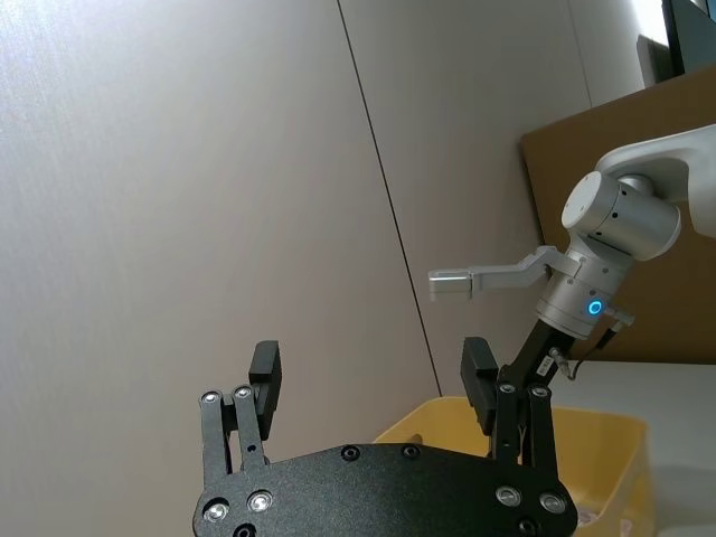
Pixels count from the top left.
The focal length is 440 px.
* **viewer distance to point x=101, y=206:** 408 millimetres
* **depth diff point x=241, y=260 - point x=83, y=116:** 92 millimetres
* **point x=286, y=487–point x=284, y=408 distance:** 411 millimetres
* **nearest to cam (point x=286, y=487|point x=227, y=256):** point x=286, y=487
* **depth to point x=284, y=408:** 512 millimetres
* **point x=241, y=260 → point x=101, y=206 length:** 149 millimetres
* **camera-to-point x=243, y=373 distance:** 484 millimetres
